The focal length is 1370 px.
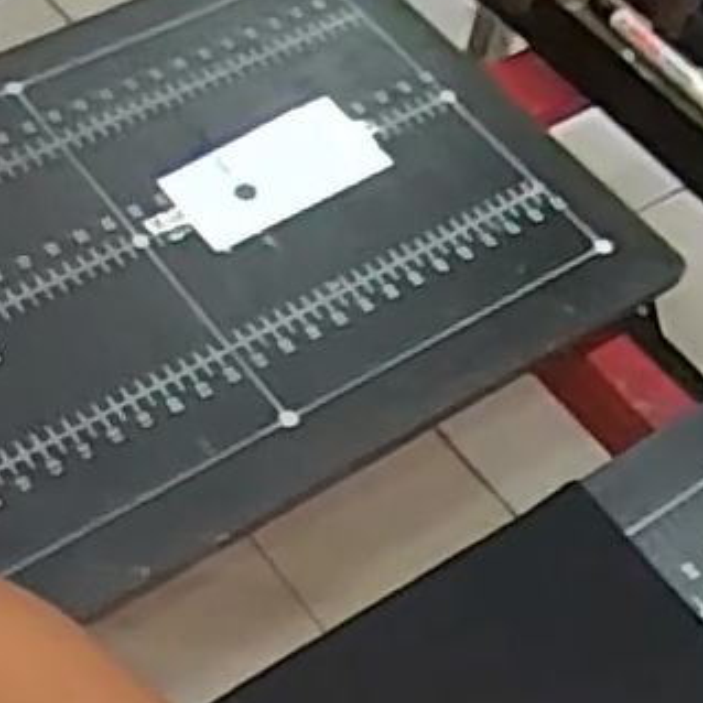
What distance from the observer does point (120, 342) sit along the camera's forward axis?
798 mm

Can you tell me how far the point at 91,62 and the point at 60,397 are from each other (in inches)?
10.81

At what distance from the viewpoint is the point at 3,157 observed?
34.63 inches

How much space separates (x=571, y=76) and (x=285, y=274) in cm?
28.6

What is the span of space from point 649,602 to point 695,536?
112mm

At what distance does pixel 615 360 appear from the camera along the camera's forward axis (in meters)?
0.892

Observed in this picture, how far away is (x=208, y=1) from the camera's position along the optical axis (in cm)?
97.2

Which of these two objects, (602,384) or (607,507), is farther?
(602,384)

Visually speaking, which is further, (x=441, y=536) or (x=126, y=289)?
(x=126, y=289)

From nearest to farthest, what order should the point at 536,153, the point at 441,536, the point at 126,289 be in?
1. the point at 441,536
2. the point at 126,289
3. the point at 536,153

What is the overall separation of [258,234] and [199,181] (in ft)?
0.183

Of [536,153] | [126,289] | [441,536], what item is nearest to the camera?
[441,536]

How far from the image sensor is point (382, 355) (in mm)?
822

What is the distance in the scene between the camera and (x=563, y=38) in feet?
3.244

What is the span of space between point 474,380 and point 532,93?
0.897 ft

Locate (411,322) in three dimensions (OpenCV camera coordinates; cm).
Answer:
(3.6, -1.7, 84.2)

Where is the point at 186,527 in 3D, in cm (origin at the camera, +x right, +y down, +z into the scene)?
(-9.0, 9.6, 73.9)

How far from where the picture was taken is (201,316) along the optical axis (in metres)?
0.821

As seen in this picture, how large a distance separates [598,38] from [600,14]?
1.9 cm

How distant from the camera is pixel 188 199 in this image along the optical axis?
87.5 cm

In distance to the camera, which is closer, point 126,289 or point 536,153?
point 126,289

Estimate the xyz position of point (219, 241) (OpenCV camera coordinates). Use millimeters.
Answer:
(-84, -69, 865)

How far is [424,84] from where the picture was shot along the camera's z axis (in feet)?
3.122
